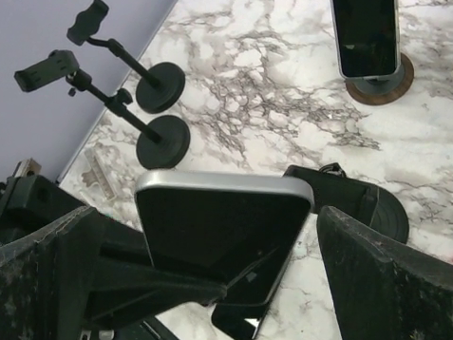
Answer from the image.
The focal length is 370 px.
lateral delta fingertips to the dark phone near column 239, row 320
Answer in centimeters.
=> 3.0 centimetres right
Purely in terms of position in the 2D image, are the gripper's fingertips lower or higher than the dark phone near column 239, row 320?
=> higher
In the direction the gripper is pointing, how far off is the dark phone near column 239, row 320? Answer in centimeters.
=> ~8.5 centimetres
